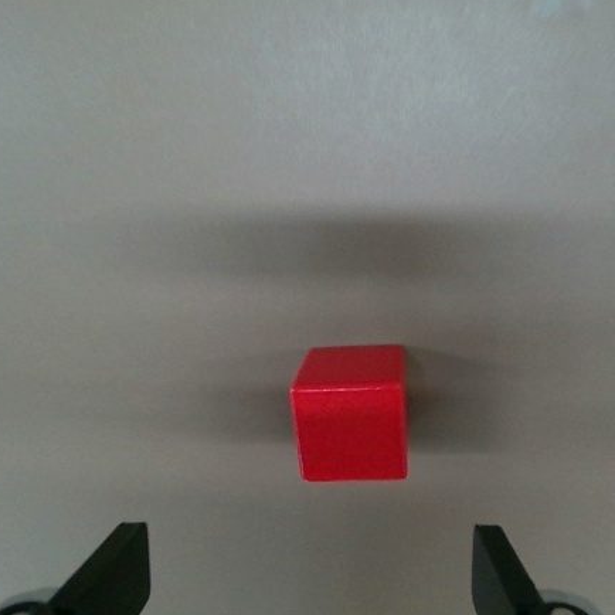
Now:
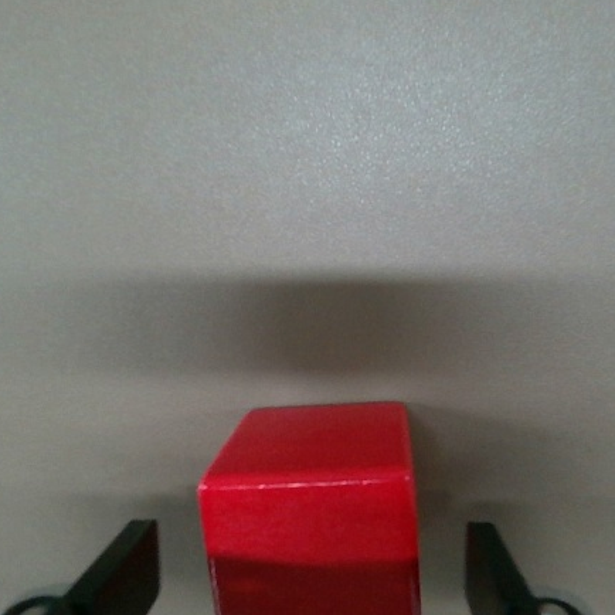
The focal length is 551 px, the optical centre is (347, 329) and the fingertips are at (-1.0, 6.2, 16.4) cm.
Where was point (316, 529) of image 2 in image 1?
[352, 413]
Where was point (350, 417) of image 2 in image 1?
[370, 354]
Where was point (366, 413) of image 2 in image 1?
[380, 352]
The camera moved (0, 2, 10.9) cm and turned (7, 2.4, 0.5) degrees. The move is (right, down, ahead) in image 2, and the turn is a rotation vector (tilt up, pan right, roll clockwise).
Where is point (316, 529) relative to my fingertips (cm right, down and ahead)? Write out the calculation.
Same point in image 1: (352, 413)
Lens distortion: small
With the camera's turn undone = (352, 413) rotated by (-7, -2.4, -0.5) degrees = (330, 484)
Parallax in y = 484 − 529 = -45 px
Pixels from centre = 484 − 329 = 155 px
Depth = (focal length × move down − pixels from centre × move ahead) / parallax = (551 × 2 − 155 × 10.9) / (-45) = (1102 − 1689.5) / (-45) = -587.5 / (-45) = 13.1 cm
Right of the camera = (x − centre x) × depth / focal length = (316 − 347) × 13.1 / 551 = -0.7 cm
Down from the camera = (y − centre y) × depth / focal length = (529 − 329) × 13.1 / 551 = 4.8 cm
From the fingertips = (right, down, depth) − fingertips = (-0.7, 4.8, 13.1) − (-1.0, 6.2, 16.4) = (0.3, -1.4, -3.3) cm
Would the fingertips close on that exact spot? maybe
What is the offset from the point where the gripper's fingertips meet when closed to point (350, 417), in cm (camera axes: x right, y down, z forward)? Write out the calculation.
Same point in image 1: (370, 354)
Lens distortion: small
With the camera's turn undone = (370, 354) rotated by (-7, -2.4, -0.5) degrees = (348, 422)
Parallax in y = 422 − 417 = 5 px, too small to triangulate
Estimated depth ≈ 15.6 cm
Right of the camera = (x − centre x) × depth / focal length = (350 − 347) × 15.6 / 551 = 0.1 cm
Down from the camera = (y − centre y) × depth / focal length = (417 − 329) × 15.6 / 551 = 2.5 cm
From the fingertips = (right, down, depth) − fingertips = (0.1, 2.5, 15.6) − (-1.0, 6.2, 16.4) = (1.1, -3.7, -0.8) cm
Would the fingertips close on that exact spot? no
